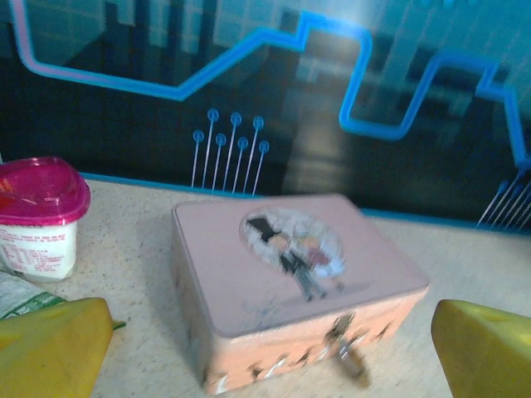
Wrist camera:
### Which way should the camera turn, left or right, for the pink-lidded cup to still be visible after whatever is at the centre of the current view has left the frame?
Left

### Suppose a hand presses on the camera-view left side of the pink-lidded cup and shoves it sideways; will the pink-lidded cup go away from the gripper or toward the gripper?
Toward the gripper

